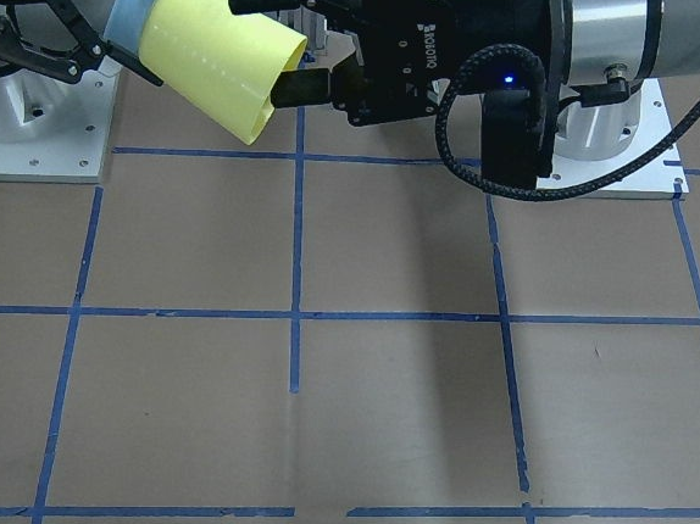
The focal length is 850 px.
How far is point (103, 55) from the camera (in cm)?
51.8
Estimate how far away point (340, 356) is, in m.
0.946
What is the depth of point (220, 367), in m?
0.936
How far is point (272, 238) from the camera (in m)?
1.025
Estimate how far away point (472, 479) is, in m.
0.877
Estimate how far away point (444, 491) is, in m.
0.868
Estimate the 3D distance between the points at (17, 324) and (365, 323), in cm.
38.8
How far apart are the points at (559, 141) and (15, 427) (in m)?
0.736
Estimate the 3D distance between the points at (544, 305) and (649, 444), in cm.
20.1
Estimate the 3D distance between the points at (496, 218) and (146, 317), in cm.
44.1
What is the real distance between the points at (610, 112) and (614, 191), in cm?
9.8
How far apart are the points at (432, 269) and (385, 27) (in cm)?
56.3
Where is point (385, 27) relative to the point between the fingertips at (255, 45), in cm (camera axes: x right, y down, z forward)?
7.5, 0.7, -4.1
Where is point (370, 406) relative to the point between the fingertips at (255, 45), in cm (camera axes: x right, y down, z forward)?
7.1, 22.1, 41.7
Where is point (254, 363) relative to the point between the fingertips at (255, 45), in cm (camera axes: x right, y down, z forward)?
-5.6, 17.4, 44.5
